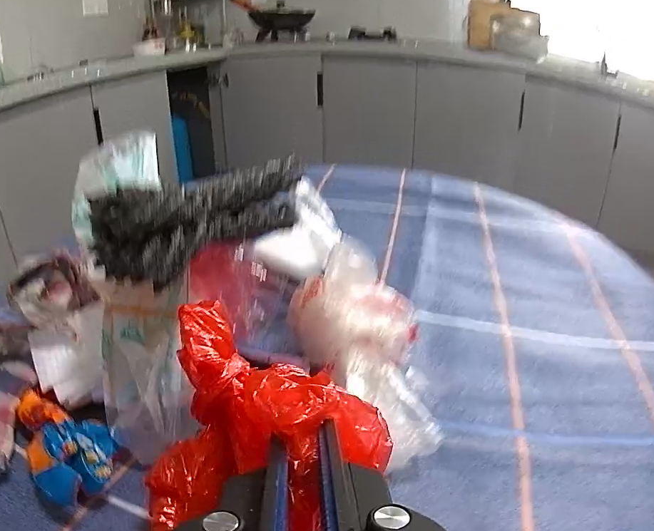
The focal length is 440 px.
**Question:** Tell me which of the spot at (602, 63) and the blue checked tablecloth at (552, 358) is more distant from the lens.
**Answer:** The spot at (602, 63), by depth.

**Question:** The orange-blue wrapper at (67, 444) or the crumpled red plastic bag at (259, 401): which one is nearer the camera?
**Answer:** The crumpled red plastic bag is in front.

**Question:** Which has the larger distance to the camera, the spot at (252, 122) or the spot at (525, 251)?
**Answer:** The spot at (252, 122) is further away.

**Question:** does the spot at (377, 8) sit further than 3400 mm away from the lens
Return a boolean.
**Answer:** false

**Question:** Let me know the depth of the spot at (617, 60). (Unit: mm)
**Answer:** That's 1761 mm.

**Question:** Can you tell how much farther the camera is from the spot at (192, 144) than from the spot at (469, 253), in mm?
**Answer:** 1583 mm.

